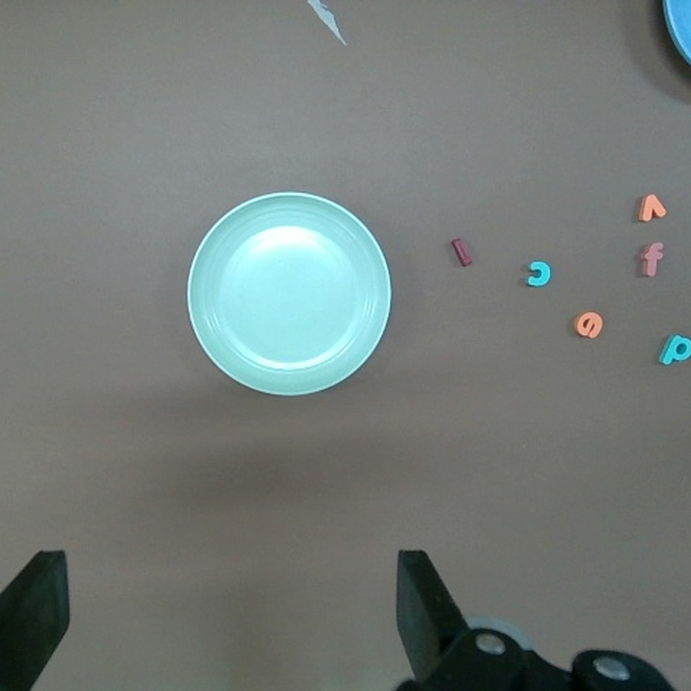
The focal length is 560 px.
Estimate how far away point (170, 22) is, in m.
0.53
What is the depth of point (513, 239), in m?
0.56
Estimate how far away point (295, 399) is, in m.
0.58
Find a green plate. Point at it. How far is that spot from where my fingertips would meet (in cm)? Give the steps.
Where the fingertips would meet: at (234, 562), depth ≈ 16.4 cm
Green plate: at (288, 279), depth ≈ 55.7 cm
Forward = object depth - fingertip depth = 55.7 - 16.4 = 39.3 cm
Right of the fingertips ≈ 2.9 cm
Down from the fingertips ≈ -13.4 cm
Total distance = sqrt(forward^2 + right^2 + down^2) = sqrt(39.3^2 + 2.9^2 + (-13.4)^2) = 41.6 cm
